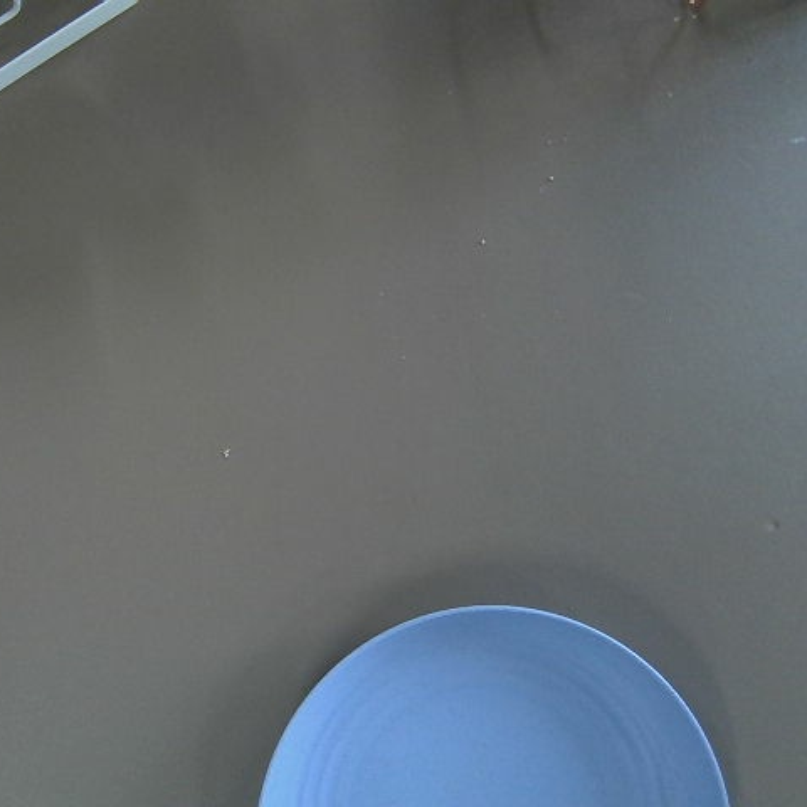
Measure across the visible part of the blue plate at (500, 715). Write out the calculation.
Physical size ≈ 18.4 cm
Opposite edges: (300, 706), (688, 706)
Size in pixels = 688 − 300 = 388 px
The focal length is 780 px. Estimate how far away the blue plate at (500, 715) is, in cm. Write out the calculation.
Depth = focal length × physical size ÷ size in pixels = 780 × 18.4 ÷ 388 = 37.0 cm
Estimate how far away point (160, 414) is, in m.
0.403
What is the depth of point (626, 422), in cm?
40.2
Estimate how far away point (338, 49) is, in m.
0.411
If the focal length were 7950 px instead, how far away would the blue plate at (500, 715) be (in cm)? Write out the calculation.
Depth = focal length × physical size ÷ size in pixels = 7950 × 18.4 ÷ 388 = 377.0 cm
